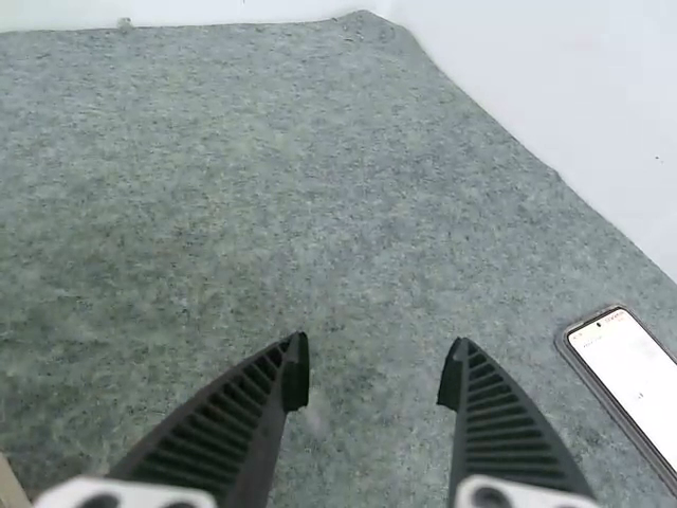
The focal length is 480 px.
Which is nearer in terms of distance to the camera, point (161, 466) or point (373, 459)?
point (161, 466)

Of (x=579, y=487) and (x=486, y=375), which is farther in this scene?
(x=486, y=375)

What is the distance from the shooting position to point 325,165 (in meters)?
0.315

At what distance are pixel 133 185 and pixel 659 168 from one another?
1.212 ft

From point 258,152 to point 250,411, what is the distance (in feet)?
0.770

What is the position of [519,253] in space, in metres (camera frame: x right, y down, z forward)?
(0.120, -0.001, 0.310)

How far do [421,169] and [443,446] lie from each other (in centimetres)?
18.4

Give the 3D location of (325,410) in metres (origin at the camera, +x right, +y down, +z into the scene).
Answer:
(-0.004, 0.070, 0.217)

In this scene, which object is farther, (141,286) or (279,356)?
(141,286)

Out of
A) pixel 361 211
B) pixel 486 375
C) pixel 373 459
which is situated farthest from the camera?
pixel 361 211

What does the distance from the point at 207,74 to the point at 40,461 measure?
0.899 feet

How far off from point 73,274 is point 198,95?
0.163 meters

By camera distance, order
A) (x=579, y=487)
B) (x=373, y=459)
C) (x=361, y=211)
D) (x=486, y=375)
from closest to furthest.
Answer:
1. (x=579, y=487)
2. (x=486, y=375)
3. (x=373, y=459)
4. (x=361, y=211)

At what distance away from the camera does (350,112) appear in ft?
1.172

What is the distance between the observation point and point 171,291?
0.235 m

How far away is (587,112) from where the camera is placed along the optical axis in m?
0.393

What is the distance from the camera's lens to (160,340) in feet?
0.715

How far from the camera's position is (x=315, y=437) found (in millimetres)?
209

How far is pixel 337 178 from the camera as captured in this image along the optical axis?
31.0 centimetres

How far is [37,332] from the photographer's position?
0.676 ft

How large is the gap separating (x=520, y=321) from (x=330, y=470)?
14.2cm

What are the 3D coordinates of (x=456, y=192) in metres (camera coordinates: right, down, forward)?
(0.083, -0.042, 0.323)

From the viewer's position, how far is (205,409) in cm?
9.6
